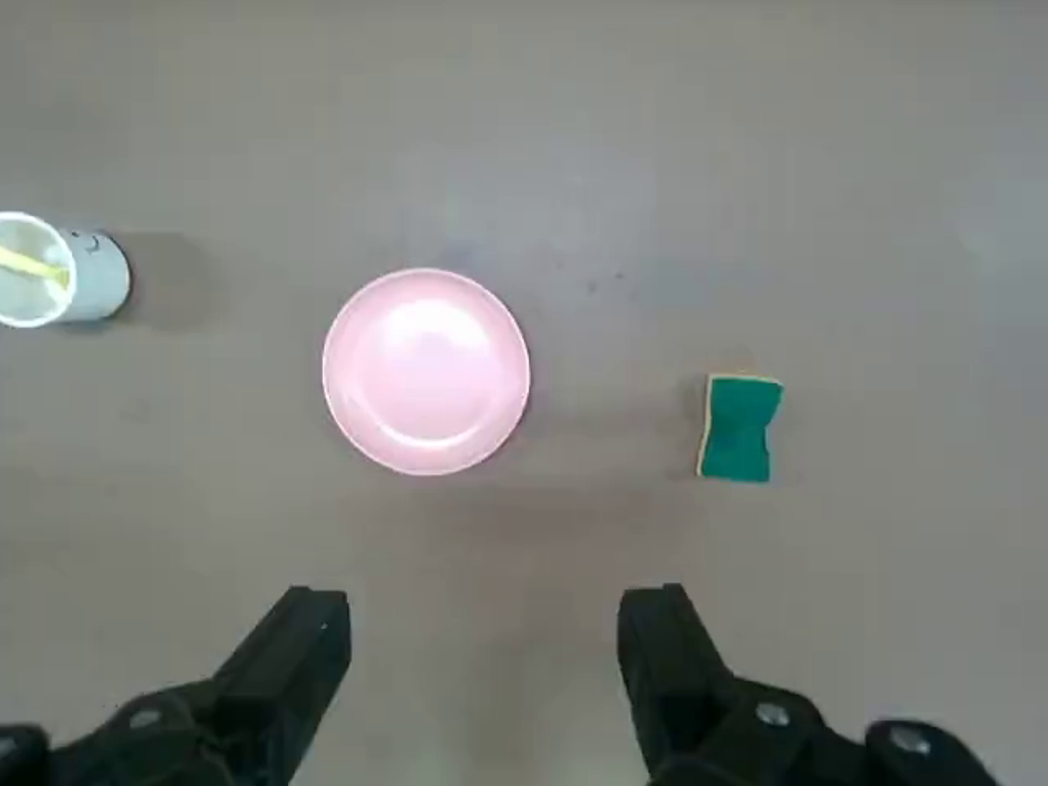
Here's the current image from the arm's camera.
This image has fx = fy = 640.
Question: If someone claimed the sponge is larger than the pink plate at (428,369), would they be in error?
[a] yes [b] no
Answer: a

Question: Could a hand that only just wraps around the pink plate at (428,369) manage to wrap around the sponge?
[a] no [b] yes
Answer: b

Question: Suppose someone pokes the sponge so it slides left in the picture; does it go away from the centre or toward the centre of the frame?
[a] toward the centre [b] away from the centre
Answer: a

